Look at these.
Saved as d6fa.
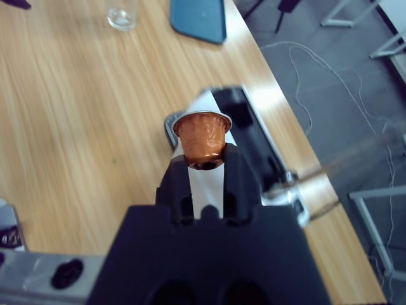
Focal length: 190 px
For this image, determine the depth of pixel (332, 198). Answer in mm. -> 546
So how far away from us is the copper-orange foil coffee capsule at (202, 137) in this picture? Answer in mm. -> 112
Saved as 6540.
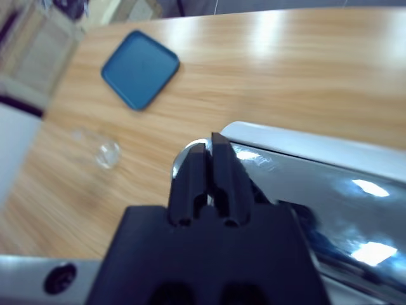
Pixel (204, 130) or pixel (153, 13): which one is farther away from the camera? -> pixel (153, 13)
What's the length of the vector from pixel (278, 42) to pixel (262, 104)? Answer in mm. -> 130
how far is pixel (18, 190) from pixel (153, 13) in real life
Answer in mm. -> 1220
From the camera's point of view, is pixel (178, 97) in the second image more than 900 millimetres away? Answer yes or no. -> No
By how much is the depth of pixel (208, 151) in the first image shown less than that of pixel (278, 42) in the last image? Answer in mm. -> 248
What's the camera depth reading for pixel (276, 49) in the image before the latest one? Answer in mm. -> 1886
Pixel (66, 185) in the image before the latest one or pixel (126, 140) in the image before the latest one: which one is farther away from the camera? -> pixel (126, 140) in the image before the latest one
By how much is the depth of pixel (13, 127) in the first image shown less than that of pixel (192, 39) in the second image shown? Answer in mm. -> 111
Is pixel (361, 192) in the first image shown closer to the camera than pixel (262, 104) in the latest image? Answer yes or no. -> No
